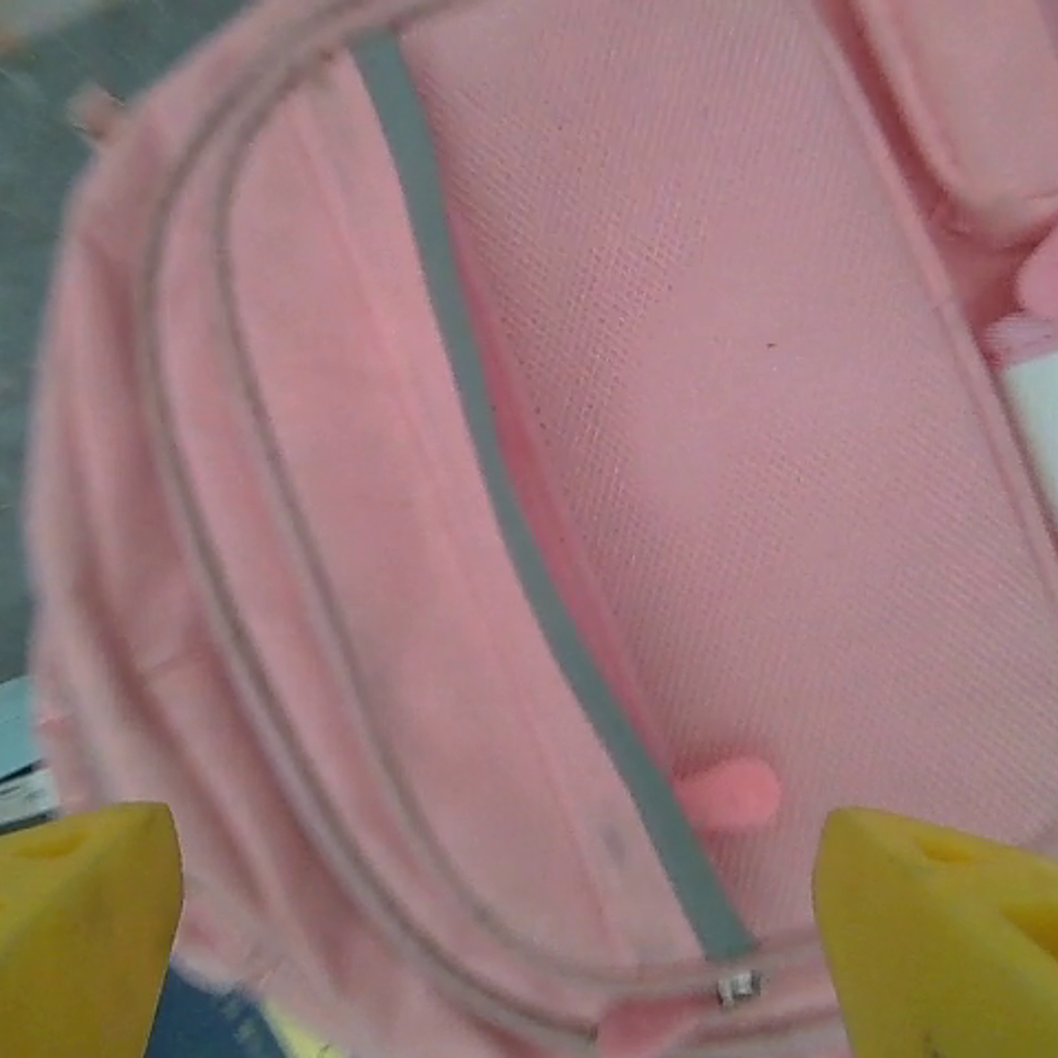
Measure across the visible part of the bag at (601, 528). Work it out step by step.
True size ~ 22.5 cm
Edges: (31, 528), (1050, 528)
Size in pixels = 1050 - 31 = 1019 px
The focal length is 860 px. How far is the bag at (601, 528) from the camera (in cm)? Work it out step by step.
Depth = focal length * true size / size in pixels = 860 * 22.5 / 1019 = 19.0 cm
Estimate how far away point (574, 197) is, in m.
0.182
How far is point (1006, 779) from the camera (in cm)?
18.5
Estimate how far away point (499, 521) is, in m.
0.185
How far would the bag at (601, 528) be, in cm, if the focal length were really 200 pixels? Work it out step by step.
Depth = focal length * true size / size in pixels = 200 * 22.5 / 1019 = 4.4 cm
